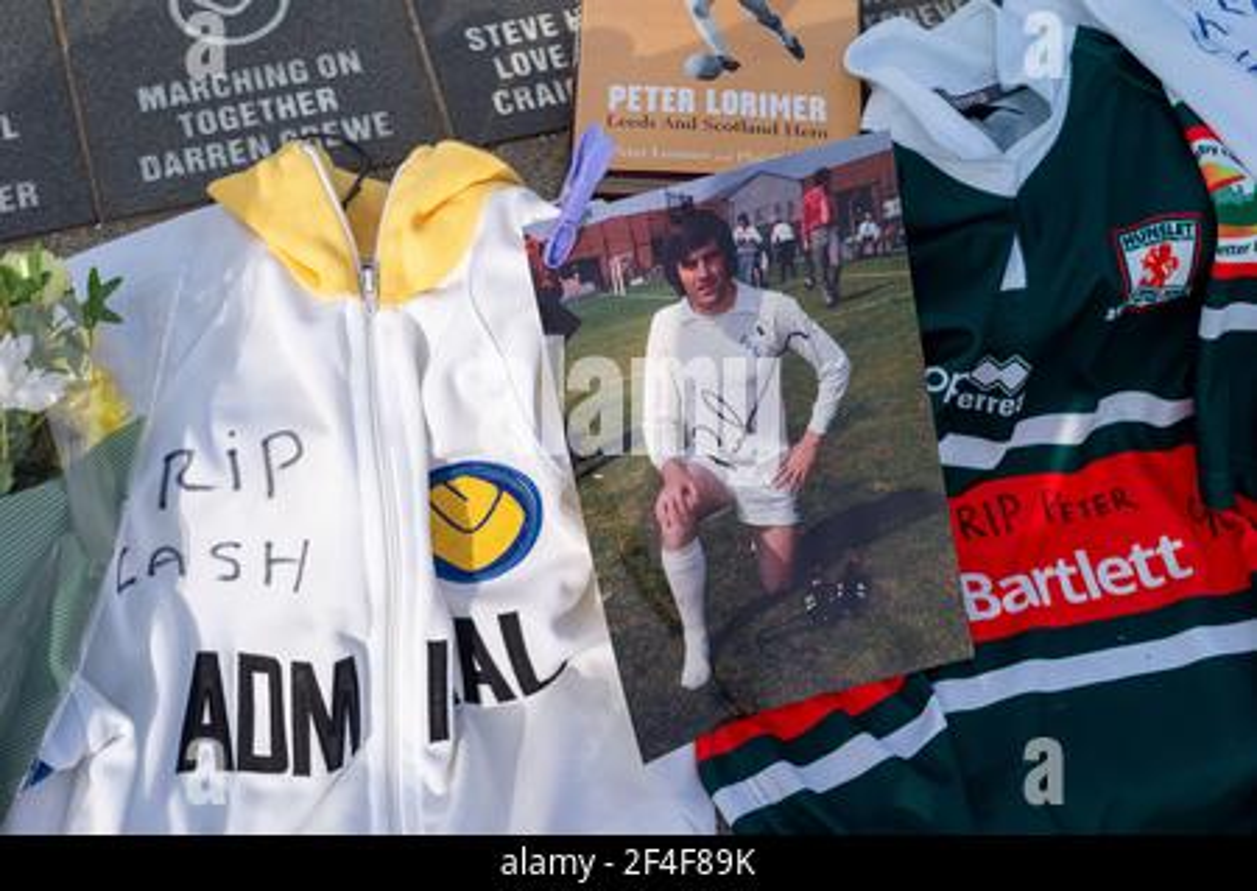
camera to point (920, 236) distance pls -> 1.42 m
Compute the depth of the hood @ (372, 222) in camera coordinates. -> 1.40 m
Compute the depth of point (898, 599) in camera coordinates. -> 1.36 m
